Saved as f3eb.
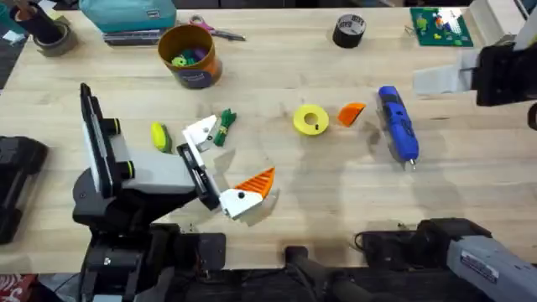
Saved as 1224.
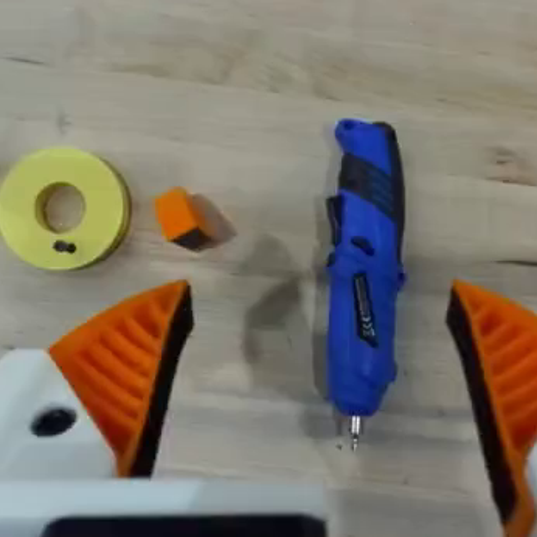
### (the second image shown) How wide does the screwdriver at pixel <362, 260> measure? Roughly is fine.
To grasp the screwdriver at pixel <362, 260>, the gripper must open about 5 cm.

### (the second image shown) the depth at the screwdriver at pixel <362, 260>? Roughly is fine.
The camera's distance to the screwdriver at pixel <362, 260> comes out to 38 cm.

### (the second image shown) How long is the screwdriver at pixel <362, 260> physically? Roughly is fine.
Tip to tip, the screwdriver at pixel <362, 260> measures about 20 cm.

